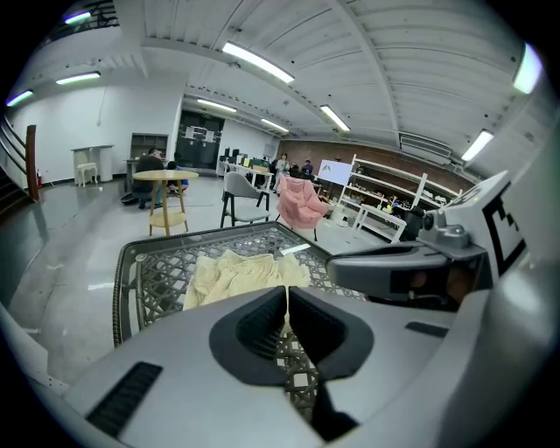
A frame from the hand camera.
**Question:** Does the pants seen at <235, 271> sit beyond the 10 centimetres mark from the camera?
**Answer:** yes

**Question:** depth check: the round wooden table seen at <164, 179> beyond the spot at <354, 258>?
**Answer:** yes

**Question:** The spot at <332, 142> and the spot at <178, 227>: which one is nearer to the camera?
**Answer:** Comparing the spot at <332, 142> with the spot at <178, 227>, the nearer to the camera is the spot at <178, 227>.

